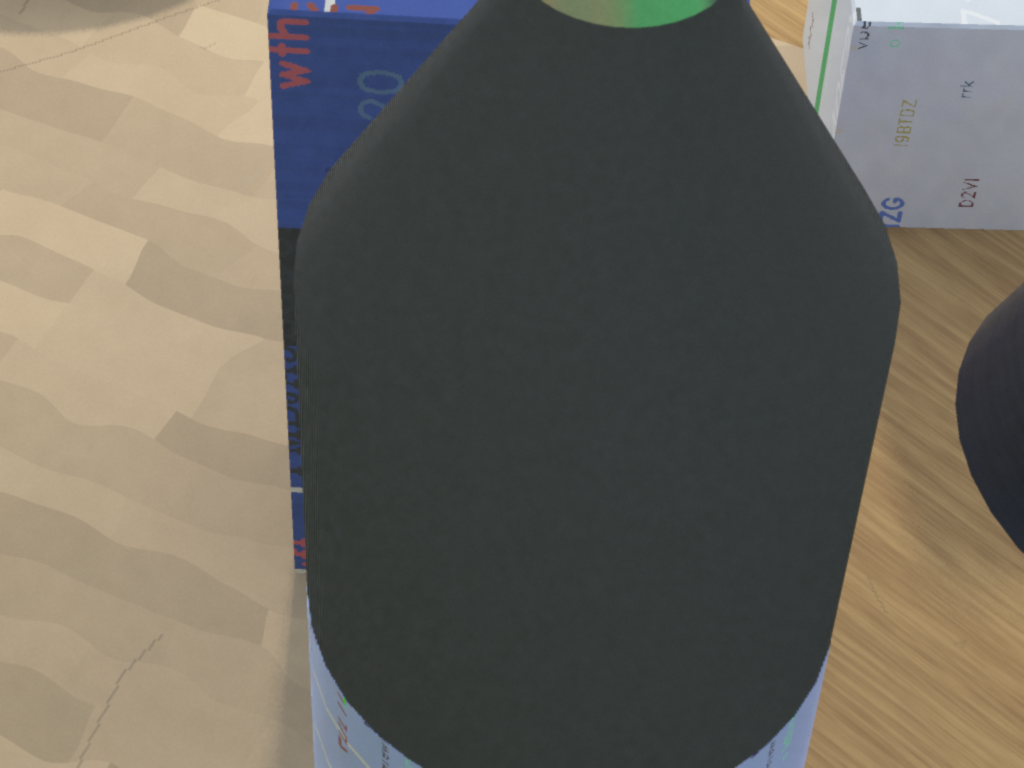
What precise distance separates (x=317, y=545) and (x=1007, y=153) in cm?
32.9

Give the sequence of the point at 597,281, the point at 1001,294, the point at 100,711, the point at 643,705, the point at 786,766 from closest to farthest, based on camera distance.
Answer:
the point at 597,281 → the point at 643,705 → the point at 786,766 → the point at 100,711 → the point at 1001,294

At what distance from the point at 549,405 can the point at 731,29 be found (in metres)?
0.06

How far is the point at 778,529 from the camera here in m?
0.39

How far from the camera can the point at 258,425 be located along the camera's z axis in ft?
2.22

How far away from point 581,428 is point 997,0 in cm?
34.1

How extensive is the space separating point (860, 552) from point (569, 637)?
0.27 m

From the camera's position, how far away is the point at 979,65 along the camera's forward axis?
0.68 metres

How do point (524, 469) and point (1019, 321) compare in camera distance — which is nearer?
point (524, 469)

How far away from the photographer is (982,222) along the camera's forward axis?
0.72m

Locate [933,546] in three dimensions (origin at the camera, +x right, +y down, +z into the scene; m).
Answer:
(0.101, 0.039, 0.662)

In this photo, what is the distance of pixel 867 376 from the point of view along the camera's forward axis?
38.8 centimetres

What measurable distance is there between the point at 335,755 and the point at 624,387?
0.12m

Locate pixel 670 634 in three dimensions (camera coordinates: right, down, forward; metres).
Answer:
(0.023, 0.036, 0.399)

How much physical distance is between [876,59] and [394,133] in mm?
320

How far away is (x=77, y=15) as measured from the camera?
0.77 metres

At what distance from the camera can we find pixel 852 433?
1.277 feet

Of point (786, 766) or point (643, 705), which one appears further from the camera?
point (786, 766)

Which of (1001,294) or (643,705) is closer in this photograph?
(643,705)

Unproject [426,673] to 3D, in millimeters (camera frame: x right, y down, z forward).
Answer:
(-13, 44, 417)

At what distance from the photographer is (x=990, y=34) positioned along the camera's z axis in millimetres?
672

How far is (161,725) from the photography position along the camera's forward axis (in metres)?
0.62

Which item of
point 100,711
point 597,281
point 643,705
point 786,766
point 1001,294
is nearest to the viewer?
point 597,281
